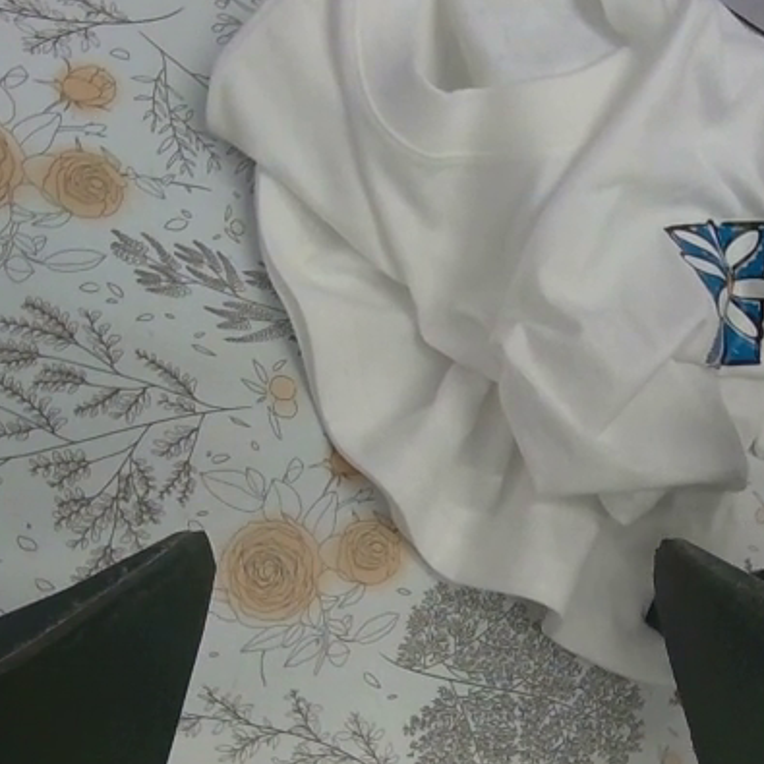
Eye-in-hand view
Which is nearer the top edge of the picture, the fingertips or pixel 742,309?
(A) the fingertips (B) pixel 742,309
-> (B) pixel 742,309
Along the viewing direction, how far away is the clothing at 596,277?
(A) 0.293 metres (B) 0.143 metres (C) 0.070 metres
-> (A) 0.293 metres
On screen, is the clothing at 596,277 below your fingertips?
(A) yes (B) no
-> (B) no
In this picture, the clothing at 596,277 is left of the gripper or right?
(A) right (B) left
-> (A) right
